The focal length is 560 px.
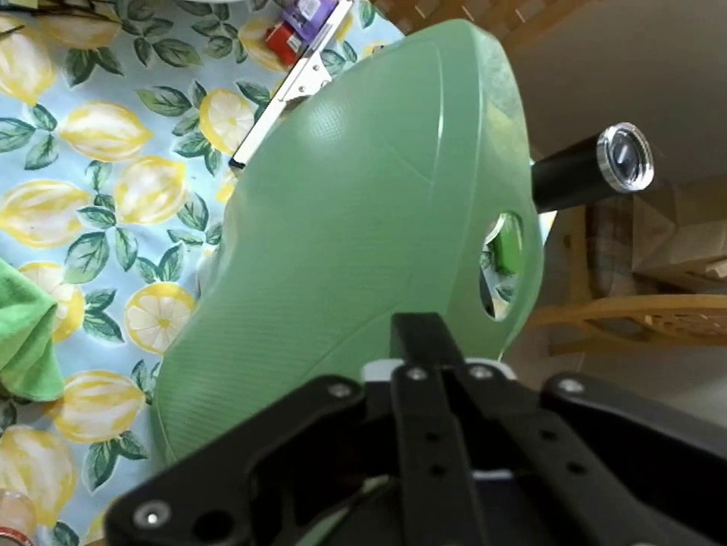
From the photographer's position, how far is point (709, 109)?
1390mm

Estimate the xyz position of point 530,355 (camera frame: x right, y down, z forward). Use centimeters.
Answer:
(50.8, 25.2, 174.4)

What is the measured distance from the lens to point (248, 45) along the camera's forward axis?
2.153 feet

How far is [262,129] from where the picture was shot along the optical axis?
642 mm

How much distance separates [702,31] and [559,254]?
2.157 feet

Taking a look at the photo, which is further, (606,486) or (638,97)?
(638,97)

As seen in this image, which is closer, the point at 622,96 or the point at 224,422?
the point at 224,422

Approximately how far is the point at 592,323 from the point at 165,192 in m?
1.14

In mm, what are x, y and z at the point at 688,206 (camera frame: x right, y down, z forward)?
(780, -160, 1405)

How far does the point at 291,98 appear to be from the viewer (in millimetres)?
666

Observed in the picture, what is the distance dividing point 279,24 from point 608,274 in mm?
1045

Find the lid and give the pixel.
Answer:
(332, 249)

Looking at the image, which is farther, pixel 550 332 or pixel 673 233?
pixel 550 332

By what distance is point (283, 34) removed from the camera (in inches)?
26.41

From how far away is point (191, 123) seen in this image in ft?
1.98

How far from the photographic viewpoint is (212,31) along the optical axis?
0.63 m

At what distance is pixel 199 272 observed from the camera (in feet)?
1.91

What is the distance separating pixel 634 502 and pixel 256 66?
66.3 centimetres
